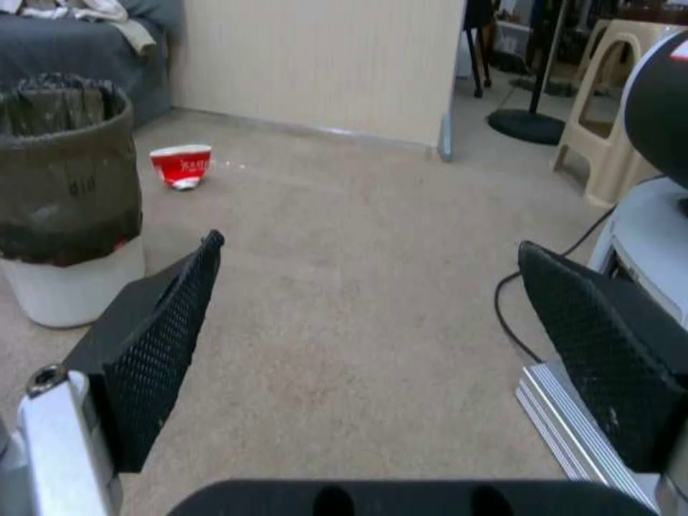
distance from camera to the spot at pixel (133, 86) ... 1240 millimeters
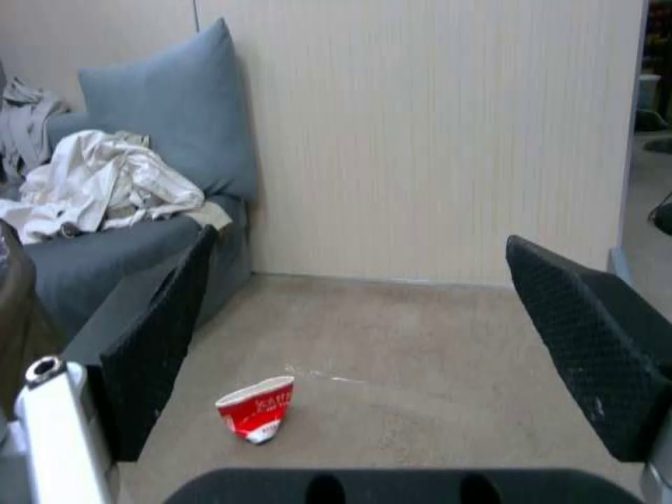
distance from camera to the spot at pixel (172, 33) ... 1234 millimeters
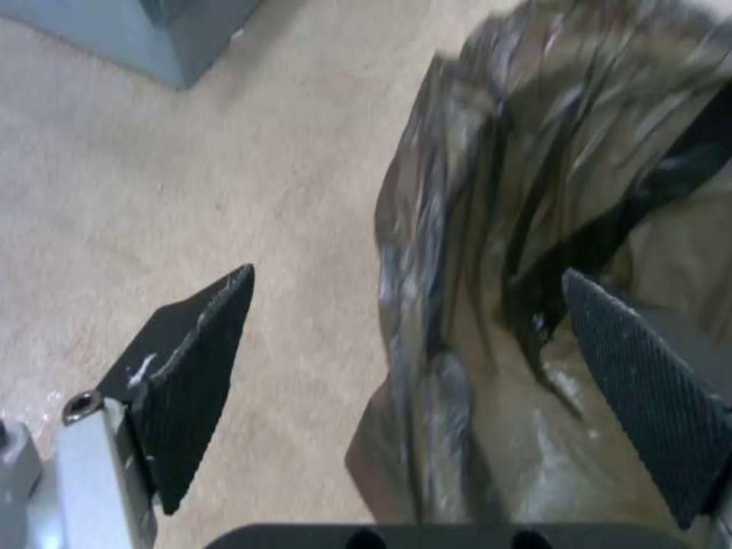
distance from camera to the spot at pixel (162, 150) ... 455 millimeters
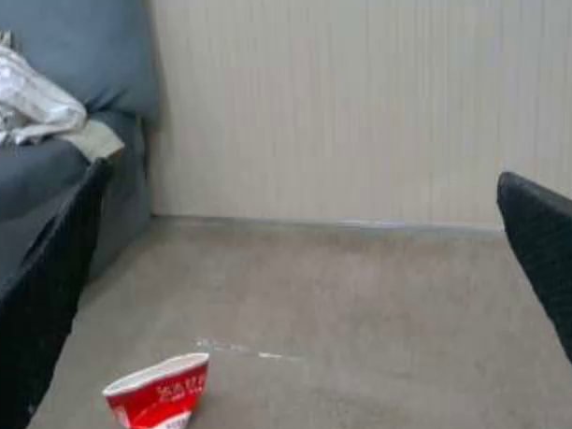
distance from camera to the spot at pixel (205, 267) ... 1097 millimeters
